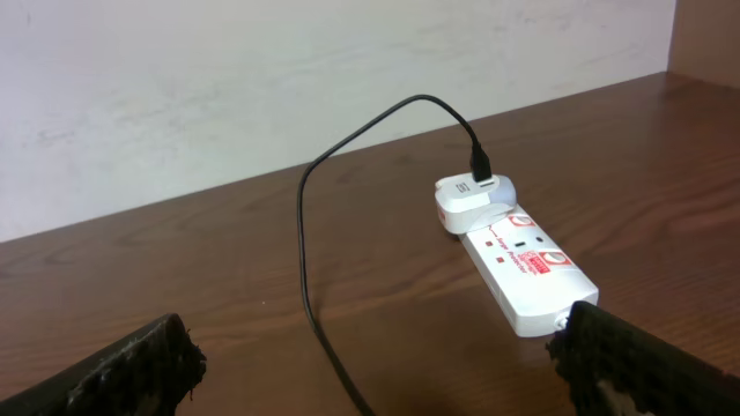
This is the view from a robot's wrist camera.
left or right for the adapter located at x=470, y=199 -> Right, as far as I can tell.
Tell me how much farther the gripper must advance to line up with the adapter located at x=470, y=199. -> About 232 mm.
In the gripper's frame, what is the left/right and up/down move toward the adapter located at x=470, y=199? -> You'd move 90 mm to the right and 61 mm down.
